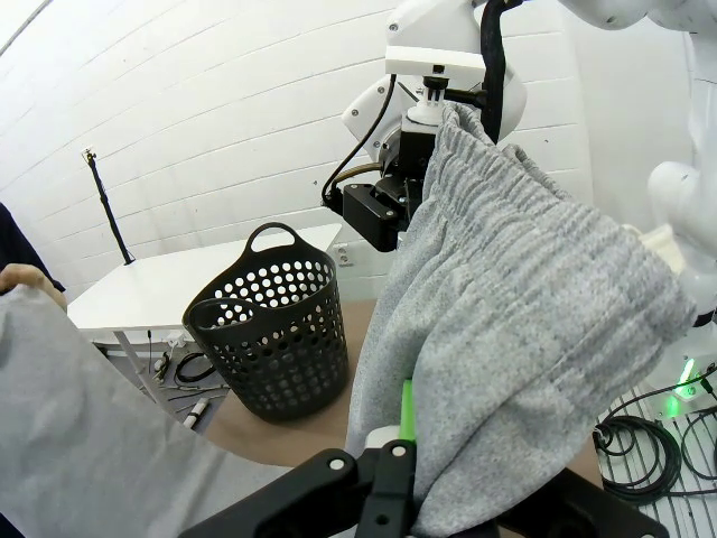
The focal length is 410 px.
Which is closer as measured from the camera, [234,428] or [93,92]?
[234,428]

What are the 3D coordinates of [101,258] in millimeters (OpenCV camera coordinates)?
(-1639, -102, 2232)

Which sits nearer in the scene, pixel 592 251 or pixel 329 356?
pixel 592 251

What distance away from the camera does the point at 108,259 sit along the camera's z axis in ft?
7.296

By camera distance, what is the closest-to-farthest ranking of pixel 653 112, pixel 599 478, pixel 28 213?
pixel 599 478
pixel 653 112
pixel 28 213

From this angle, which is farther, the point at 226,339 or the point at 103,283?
the point at 103,283

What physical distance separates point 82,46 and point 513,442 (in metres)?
2.491

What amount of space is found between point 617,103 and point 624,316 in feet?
5.696

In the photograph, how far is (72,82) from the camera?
5.543 feet

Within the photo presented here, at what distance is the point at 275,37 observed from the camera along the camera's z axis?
1484mm

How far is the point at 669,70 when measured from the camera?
3.801ft

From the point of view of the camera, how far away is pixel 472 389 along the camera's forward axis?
0.262ft

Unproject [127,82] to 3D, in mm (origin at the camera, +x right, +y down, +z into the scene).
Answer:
(-1174, -976, 1665)

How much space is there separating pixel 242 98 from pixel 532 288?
1.812m

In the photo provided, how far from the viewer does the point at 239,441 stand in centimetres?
57.6

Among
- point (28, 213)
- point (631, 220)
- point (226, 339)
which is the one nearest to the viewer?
point (226, 339)

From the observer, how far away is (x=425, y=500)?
81 mm

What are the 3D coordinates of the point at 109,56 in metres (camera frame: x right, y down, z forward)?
(-1.289, -1.129, 1.602)

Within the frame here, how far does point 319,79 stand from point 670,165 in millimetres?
1379

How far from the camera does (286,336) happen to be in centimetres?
52.2

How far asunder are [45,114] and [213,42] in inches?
51.25

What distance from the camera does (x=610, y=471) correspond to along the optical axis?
484 millimetres

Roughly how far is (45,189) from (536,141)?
2859 mm
